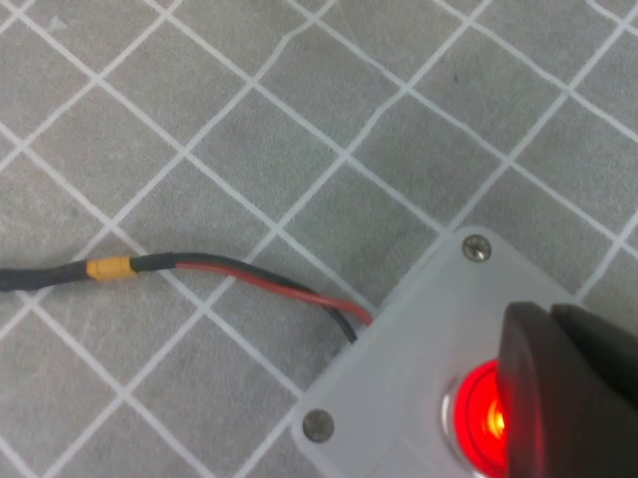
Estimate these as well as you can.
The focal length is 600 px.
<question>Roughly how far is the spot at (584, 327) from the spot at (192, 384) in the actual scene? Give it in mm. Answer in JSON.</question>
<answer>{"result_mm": 142}</answer>
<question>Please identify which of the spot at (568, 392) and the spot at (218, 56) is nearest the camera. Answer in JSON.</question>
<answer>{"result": "spot at (568, 392)"}</answer>
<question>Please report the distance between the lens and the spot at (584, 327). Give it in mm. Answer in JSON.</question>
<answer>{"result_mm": 102}</answer>
